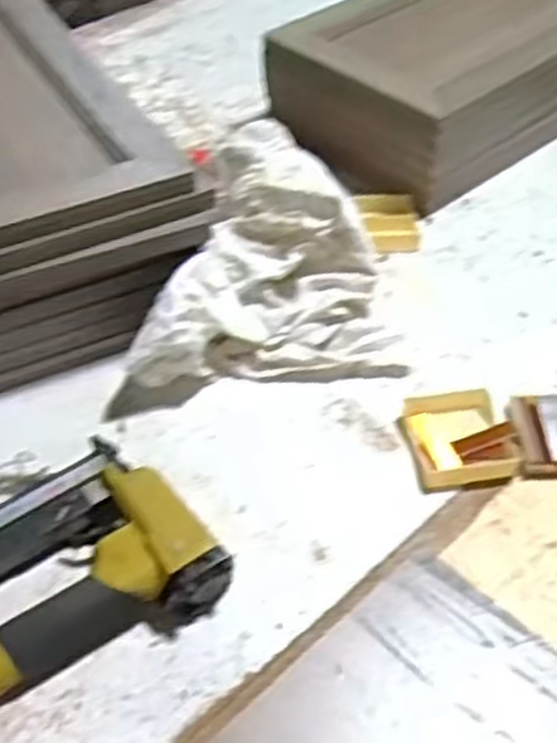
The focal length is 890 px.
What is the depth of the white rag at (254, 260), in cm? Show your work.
Edges: (124, 363), (413, 363)
Real size ≈ 24.4 cm
Size in the image = 413 − 124 = 289 px
Distance = focal length × real size ÷ size in the image = 890 × 24.4 ÷ 289 = 75.1 cm
